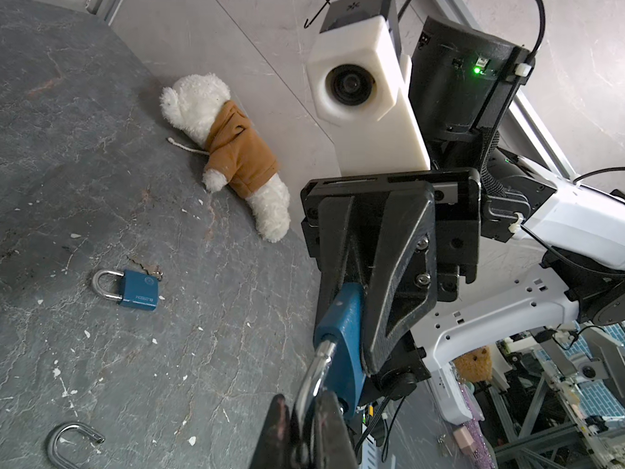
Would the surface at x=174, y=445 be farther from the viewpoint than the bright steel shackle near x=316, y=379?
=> Yes.
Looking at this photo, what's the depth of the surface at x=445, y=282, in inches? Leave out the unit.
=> 7
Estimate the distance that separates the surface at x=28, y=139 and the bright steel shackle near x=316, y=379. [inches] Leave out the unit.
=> 17
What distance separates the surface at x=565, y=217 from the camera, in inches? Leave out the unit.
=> 12
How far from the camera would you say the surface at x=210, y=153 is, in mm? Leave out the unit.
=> 567
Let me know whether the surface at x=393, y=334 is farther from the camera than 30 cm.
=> No.
